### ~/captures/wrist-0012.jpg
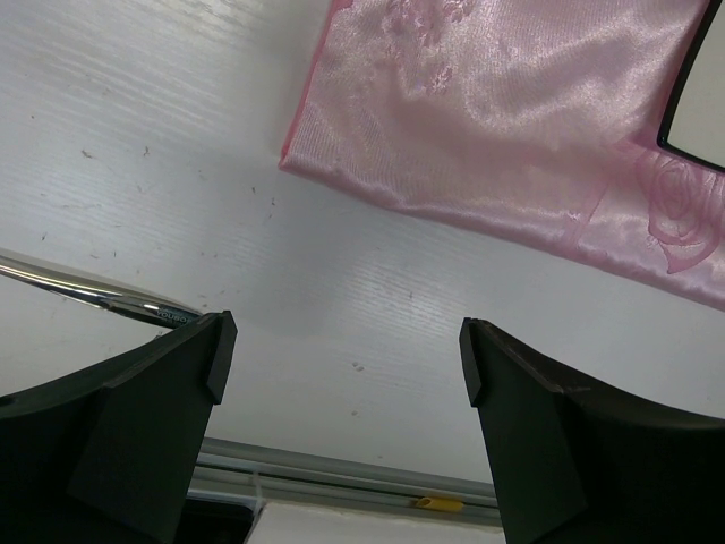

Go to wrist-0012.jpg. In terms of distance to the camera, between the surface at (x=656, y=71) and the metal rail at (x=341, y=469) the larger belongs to the metal rail at (x=341, y=469).
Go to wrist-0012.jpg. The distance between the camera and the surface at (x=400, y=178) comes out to 22.4 centimetres.
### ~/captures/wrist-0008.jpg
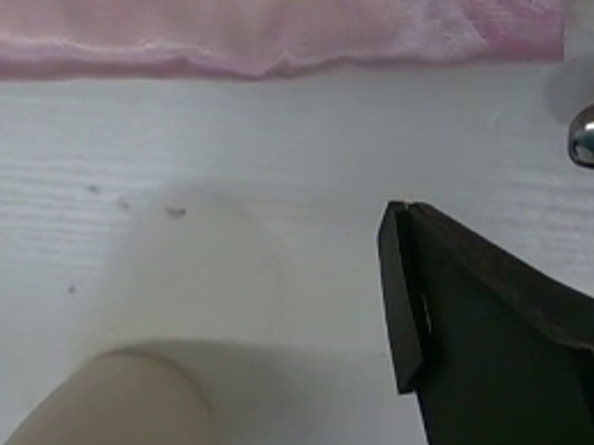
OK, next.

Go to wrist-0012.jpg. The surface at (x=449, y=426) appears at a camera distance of 33.1 centimetres.
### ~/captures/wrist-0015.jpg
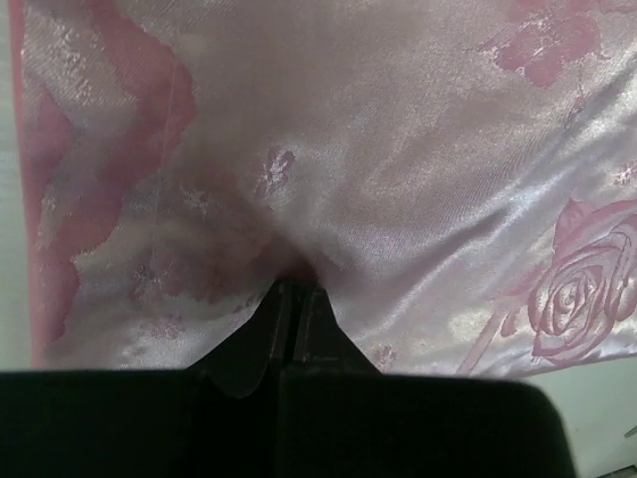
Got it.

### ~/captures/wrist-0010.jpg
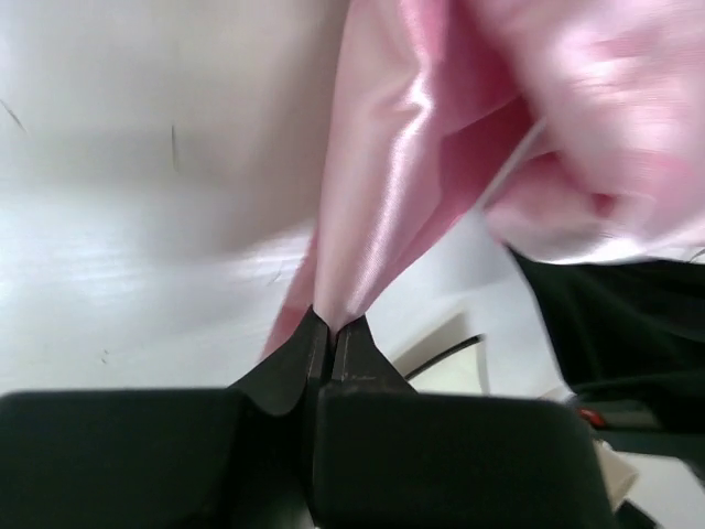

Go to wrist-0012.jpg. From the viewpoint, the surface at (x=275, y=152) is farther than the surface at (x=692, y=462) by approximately 16.7 centimetres.
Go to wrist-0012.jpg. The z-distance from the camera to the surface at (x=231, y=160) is 21.5 centimetres.
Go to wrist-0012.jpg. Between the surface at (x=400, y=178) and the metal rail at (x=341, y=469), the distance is 22.6 centimetres.
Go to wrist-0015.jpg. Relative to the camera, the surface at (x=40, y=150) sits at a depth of 9.3 centimetres.
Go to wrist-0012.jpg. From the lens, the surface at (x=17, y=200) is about 20.6 centimetres away.
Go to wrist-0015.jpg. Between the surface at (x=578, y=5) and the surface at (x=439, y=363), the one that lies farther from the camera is the surface at (x=439, y=363).
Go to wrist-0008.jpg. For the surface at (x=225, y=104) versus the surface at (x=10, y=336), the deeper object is the surface at (x=10, y=336).
